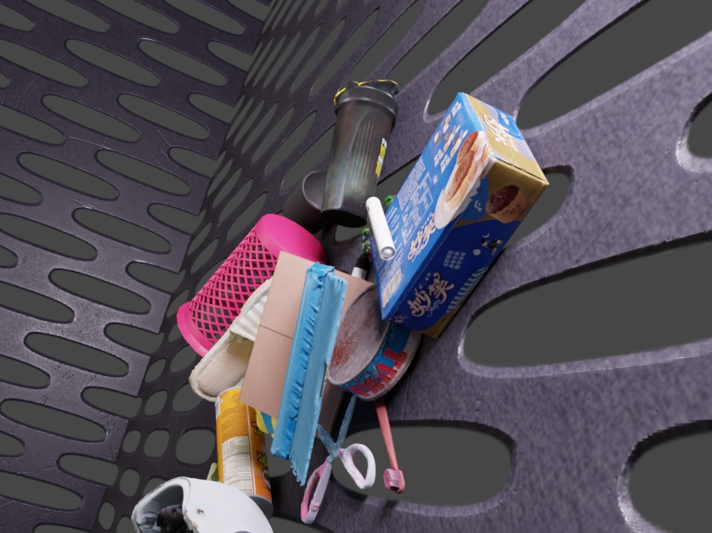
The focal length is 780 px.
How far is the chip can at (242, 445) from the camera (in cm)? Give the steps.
Edges: (235, 387), (269, 517)
Physical size across the view ≈ 20.1 cm
Size in the image = sqrt((269 - 235)^2 + (517 - 387)^2) = 134 px
Distance from the camera = focal length * physical size / size in the image = 780 * 20.1 / 134 = 117.0 cm
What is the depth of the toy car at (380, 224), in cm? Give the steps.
Edges: (386, 196), (388, 260)
Physical size across the view ≈ 8.4 cm
Size in the image = sqrt((388 - 386)^2 + (260 - 196)^2) = 64 px
Distance from the camera = focal length * physical size / size in the image = 780 * 8.4 / 64 = 102.4 cm
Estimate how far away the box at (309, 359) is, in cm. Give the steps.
Edges: (332, 268), (292, 471)
Physical size across the view ≈ 23.9 cm
Size in the image = sqrt((332 - 292)^2 + (471 - 268)^2) = 207 px
Distance from the camera = focal length * physical size / size in the image = 780 * 23.9 / 207 = 90.1 cm
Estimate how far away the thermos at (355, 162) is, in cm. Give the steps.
Edges: (369, 80), (351, 227)
Physical size across the view ≈ 22.1 cm
Size in the image = sqrt((369 - 351)^2 + (227 - 80)^2) = 148 px
Distance from the camera = focal length * physical size / size in the image = 780 * 22.1 / 148 = 116.5 cm
